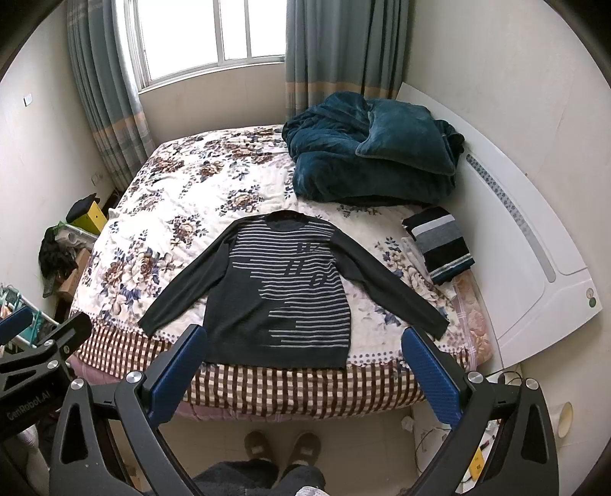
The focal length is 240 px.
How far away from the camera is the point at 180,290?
0.748 m

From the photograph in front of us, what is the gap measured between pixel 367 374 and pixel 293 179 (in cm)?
90.4

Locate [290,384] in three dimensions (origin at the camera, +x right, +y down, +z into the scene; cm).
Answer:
(-3.8, 35.5, 58.8)

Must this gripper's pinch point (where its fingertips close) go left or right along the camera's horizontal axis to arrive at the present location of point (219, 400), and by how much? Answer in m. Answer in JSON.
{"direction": "left", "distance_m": 0.246}

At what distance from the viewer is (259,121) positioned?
5.634 feet

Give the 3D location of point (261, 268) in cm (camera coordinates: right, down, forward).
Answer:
(-15.0, 3.7, 82.5)

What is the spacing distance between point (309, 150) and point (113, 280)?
1.068 meters

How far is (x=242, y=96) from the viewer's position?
1.516 metres

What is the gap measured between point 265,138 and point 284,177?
47.9 centimetres

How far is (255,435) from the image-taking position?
2.649 feet

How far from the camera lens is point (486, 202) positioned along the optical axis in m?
0.761

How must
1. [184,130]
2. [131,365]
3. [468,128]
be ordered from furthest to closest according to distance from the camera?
[184,130] → [468,128] → [131,365]

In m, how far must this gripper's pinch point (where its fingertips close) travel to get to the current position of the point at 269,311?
0.617

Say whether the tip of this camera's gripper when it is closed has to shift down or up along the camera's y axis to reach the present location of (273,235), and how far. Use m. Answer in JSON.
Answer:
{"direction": "up", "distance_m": 0.125}

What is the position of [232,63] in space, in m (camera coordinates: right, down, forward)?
(-0.581, -1.584, 1.353)

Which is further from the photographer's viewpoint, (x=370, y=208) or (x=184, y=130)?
(x=184, y=130)

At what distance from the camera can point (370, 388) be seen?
0.579 metres

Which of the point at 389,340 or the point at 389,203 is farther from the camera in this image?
the point at 389,203

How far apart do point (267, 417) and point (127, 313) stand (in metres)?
0.627

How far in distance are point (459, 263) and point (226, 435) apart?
49.53 inches

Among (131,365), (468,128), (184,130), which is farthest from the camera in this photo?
(184,130)

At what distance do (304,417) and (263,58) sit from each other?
2.236 meters

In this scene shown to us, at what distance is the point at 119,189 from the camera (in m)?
1.845

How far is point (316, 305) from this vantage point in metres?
0.741

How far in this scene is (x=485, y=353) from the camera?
639 mm

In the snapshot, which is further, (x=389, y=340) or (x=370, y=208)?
(x=370, y=208)

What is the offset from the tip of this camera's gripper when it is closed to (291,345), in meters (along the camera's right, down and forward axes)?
(-0.038, 0.223, 0.531)
